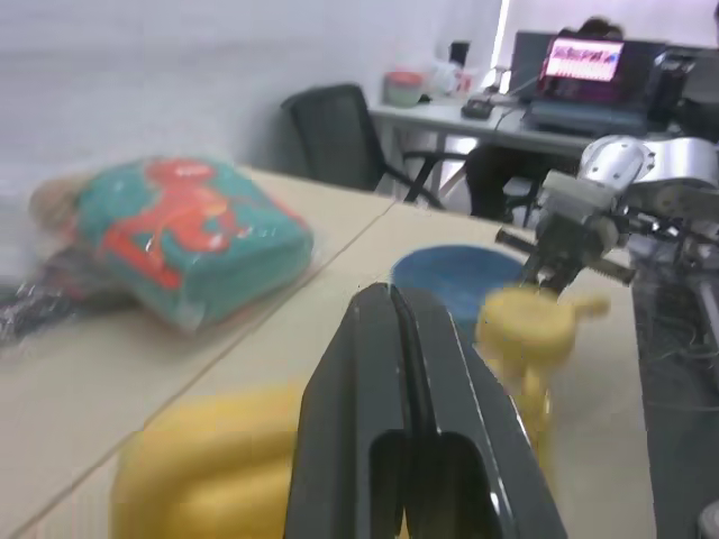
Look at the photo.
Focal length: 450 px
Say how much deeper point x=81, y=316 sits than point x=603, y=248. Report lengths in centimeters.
13.2 centimeters
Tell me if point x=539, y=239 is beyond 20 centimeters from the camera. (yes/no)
Yes
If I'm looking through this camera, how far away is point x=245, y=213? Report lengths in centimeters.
49.3 centimeters
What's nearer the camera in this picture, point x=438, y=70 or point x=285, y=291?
Point x=285, y=291
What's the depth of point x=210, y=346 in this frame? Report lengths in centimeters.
44.9 centimeters
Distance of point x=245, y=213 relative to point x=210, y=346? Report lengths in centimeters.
14.9 centimeters
